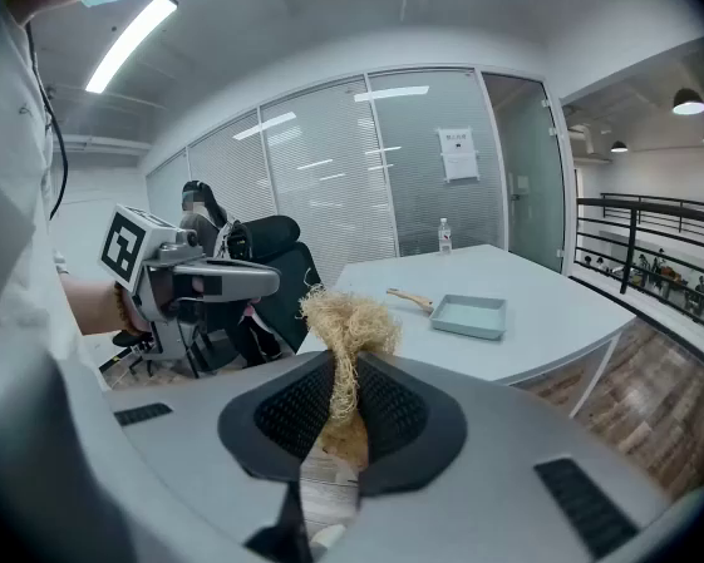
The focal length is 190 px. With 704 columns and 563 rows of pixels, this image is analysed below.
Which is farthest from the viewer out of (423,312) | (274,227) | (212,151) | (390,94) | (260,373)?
(212,151)

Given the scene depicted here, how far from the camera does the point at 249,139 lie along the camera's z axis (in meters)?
1.39

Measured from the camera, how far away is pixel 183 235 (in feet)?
0.54

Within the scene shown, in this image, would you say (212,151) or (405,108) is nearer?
(405,108)

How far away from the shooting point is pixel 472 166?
1285 mm

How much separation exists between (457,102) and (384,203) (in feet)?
3.77

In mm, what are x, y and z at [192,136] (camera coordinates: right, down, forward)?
(-1837, -1610, 1395)

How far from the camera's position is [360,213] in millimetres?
1567

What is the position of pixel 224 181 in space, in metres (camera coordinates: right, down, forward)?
(-1.332, -1.011, 1.573)

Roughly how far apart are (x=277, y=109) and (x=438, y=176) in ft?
5.20

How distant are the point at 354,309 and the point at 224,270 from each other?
0.388 ft

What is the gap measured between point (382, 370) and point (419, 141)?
177.6 centimetres

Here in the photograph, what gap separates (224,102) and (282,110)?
79.1cm

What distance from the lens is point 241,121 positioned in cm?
131.9

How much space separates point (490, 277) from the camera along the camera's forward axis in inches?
25.76

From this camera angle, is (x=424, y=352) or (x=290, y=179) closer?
(x=424, y=352)

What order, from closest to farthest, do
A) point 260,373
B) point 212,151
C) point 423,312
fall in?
point 260,373 < point 423,312 < point 212,151

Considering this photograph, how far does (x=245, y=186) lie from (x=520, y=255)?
3210 millimetres

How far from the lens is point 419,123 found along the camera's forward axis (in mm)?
1216

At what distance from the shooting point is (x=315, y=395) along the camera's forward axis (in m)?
0.09

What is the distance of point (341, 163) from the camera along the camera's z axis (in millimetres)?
1422

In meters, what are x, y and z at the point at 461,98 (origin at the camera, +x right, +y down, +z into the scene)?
(0.958, -1.548, 1.059)

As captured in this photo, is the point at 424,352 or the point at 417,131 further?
the point at 417,131
